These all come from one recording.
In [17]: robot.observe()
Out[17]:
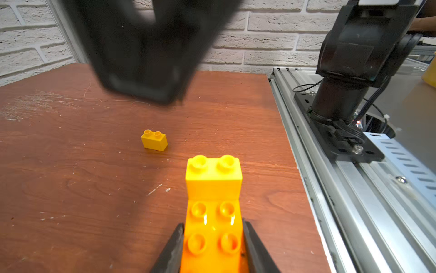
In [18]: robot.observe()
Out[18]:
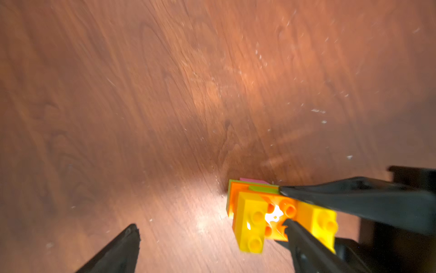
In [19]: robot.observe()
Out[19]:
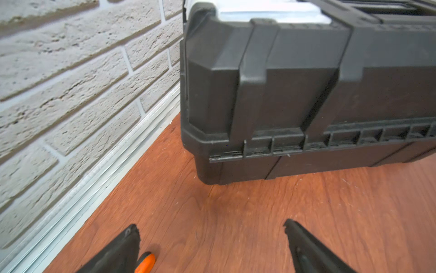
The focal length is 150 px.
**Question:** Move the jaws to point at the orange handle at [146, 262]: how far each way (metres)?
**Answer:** To line the gripper up with the orange handle at [146, 262], it should move 0.072 m left and 0.092 m down.

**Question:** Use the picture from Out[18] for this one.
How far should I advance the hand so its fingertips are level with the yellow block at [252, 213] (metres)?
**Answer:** Depth-wise, along the approach, the yellow block at [252, 213] lies in front of the fingers by 0.015 m.

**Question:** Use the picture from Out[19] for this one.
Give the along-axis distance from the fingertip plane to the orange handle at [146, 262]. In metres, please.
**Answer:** For the fingertips to be even with the orange handle at [146, 262], the arm must advance 0.027 m.

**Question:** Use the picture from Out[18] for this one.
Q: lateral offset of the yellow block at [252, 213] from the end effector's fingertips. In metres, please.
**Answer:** The left/right gap between the gripper fingers and the yellow block at [252, 213] measures 0.028 m right.

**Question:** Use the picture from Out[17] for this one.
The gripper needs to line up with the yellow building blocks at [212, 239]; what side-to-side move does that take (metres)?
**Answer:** To line the gripper up with the yellow building blocks at [212, 239], it needs to move 0.001 m left.

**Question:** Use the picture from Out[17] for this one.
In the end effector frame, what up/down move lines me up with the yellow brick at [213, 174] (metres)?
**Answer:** In the tool frame, the up-or-down offset from the tool line to the yellow brick at [213, 174] is 0.035 m up.

